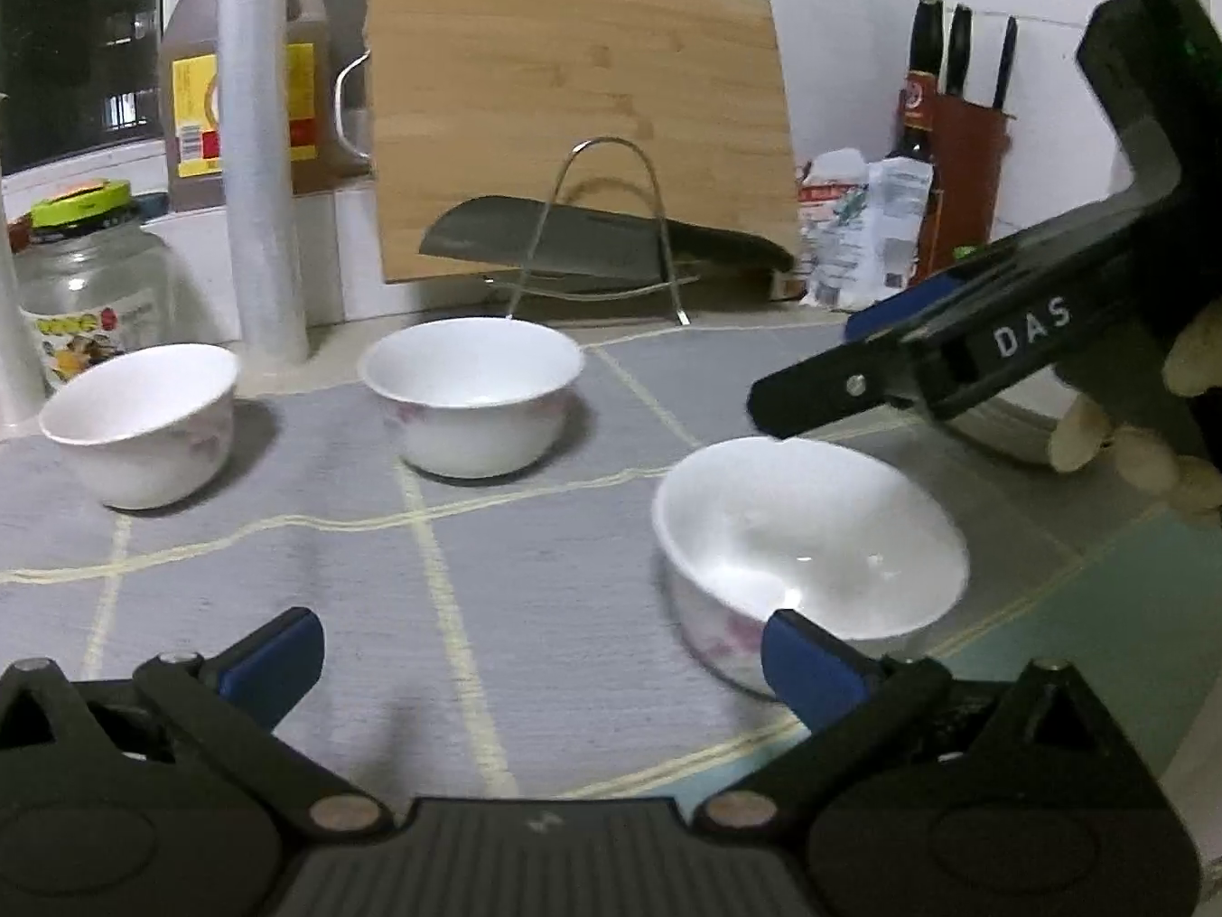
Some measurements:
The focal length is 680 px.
[request] For my depth test, please say which of the small bowl located at (468, 429) and the bottle located at (91, 274) is the farther object.
[reply] The bottle.
[request] For the small bowl located at (468, 429), is its width over 1.8 inches?
[reply] Yes.
